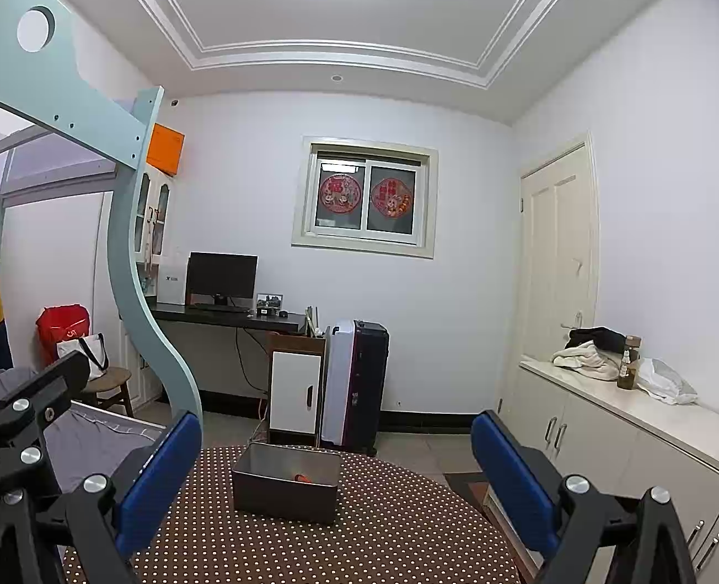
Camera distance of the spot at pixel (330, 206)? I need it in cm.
Looks like 243.8 cm.

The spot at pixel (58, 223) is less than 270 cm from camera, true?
yes

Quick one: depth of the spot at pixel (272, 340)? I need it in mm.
Roughly 1738 mm.

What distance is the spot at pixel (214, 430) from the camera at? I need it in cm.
Close to 193.6 cm.

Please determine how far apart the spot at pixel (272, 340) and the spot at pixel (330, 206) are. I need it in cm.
The distance is about 115.1 cm.

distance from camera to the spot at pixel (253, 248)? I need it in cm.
The depth is 230.9 cm.

